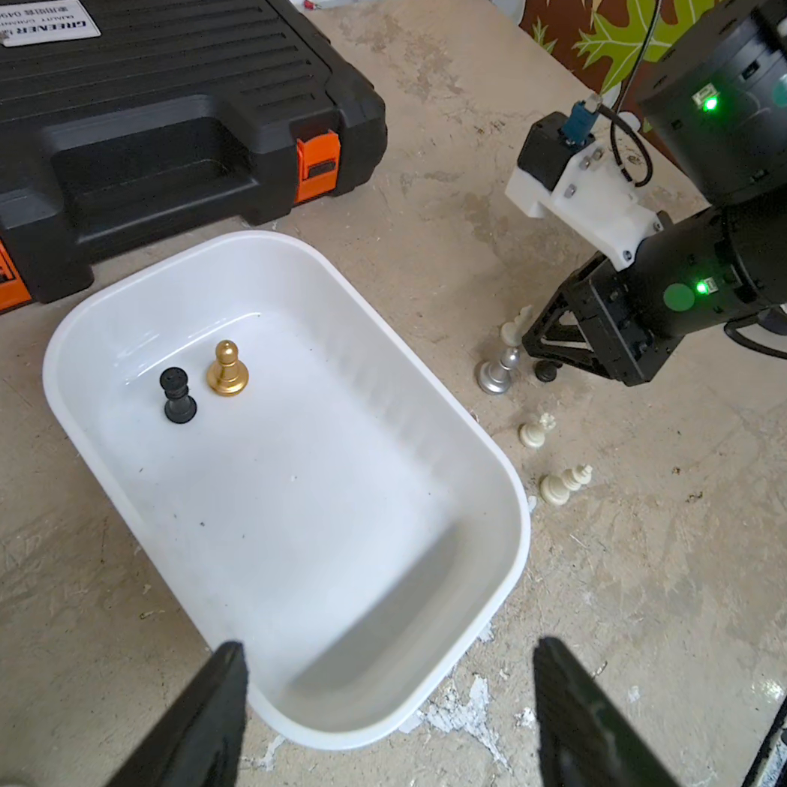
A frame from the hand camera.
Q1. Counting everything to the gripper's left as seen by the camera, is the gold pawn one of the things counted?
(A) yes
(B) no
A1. A

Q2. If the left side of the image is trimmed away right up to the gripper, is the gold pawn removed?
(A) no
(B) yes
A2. B

